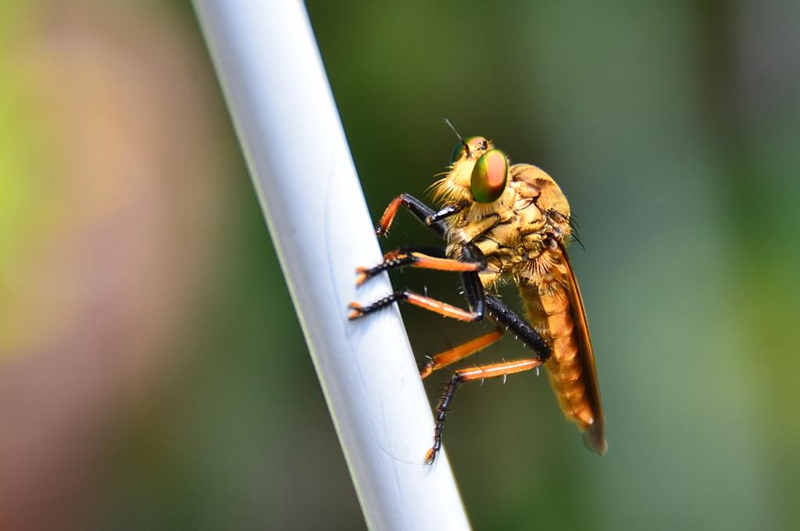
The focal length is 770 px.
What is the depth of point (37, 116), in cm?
6.3
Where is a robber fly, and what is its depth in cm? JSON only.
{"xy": [496, 251], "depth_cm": 4.4}
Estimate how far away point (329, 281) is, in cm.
2.1
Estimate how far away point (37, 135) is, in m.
0.063
